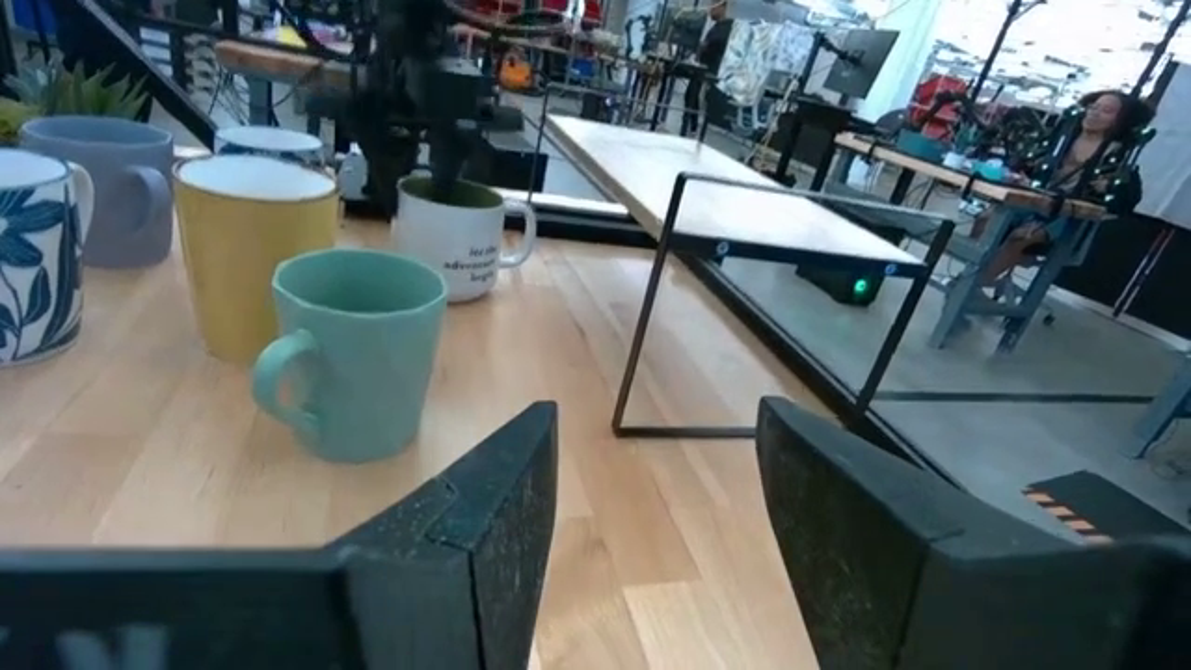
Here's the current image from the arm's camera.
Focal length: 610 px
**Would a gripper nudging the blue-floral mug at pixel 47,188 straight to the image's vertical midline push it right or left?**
right

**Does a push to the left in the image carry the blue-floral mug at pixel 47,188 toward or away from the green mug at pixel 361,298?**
away from

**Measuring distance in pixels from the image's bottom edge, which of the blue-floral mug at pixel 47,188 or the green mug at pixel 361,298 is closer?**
the green mug

